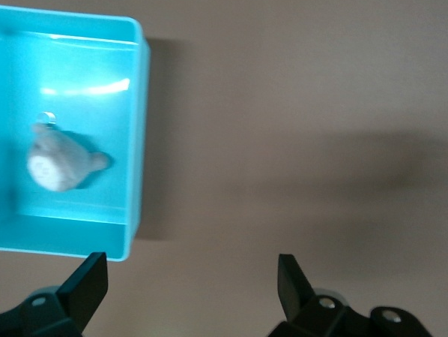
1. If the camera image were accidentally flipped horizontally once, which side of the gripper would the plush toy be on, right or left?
right
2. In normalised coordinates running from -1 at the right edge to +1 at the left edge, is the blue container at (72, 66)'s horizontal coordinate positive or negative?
positive
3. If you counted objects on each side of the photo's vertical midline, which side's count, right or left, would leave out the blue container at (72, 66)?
right
